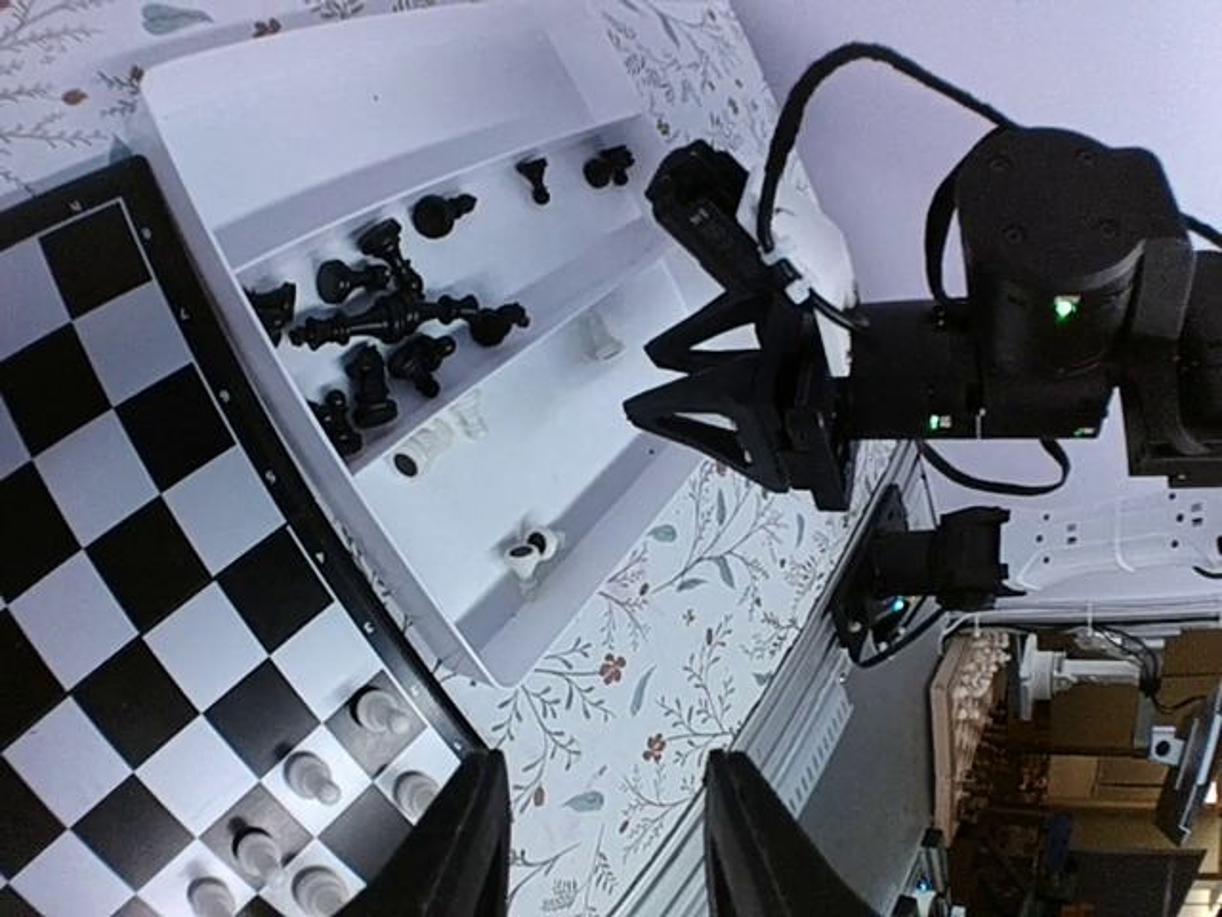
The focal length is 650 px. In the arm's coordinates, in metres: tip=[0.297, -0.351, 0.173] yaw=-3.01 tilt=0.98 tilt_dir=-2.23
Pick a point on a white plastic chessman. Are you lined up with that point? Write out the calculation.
White plastic chessman: at (308, 774)
Going straight down, the gripper lands at: (288, 657)
Gap right in the image ~ 0.003 m
Gap up in the image ~ -0.041 m
Image right, in the arm's axes = (cos(yaw), sin(yaw)) = (cos(-3.01), sin(-3.01)) = (-0.991, -0.131)
Image up, in the arm's axes = (-sin(yaw), cos(yaw)) = (0.131, -0.991)
Move = gap right * image right + gap up * image up = 0.003 * (-0.991, -0.131) + (-0.041) * (0.131, -0.991) = (-0.008, 0.040) m
Goal = tip + move = (0.297, -0.351) + (-0.008, 0.040) = (0.289, -0.311) m
Length of the move = sqrt((-0.008)**2 + 0.040**2) = 0.041 m
Lined up (within 0.02 m)? 0.041 >= 0.02, so no
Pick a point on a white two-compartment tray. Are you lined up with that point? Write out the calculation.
White two-compartment tray: at (287, 142)
Going straight down, the gripper lands at: (288, 657)
Gap right in the image ~ -0.020 m
Gap up in the image ~ 0.197 m
Image right, in the arm's axes = (cos(yaw), sin(yaw)) = (cos(-3.01), sin(-3.01)) = (-0.991, -0.131)
Image up, in the arm's axes = (-sin(yaw), cos(yaw)) = (0.131, -0.991)
Move = gap right * image right + gap up * image up = -0.020 * (-0.991, -0.131) + 0.197 * (0.131, -0.991) = (0.046, -0.193) m
Goal = tip + move = (0.297, -0.351) + (0.046, -0.193) = (0.343, -0.544) m
Length of the move = sqrt(0.046**2 + (-0.193)**2) = 0.198 m
Lined up (within 0.02 m)? 0.198 >= 0.02, so no
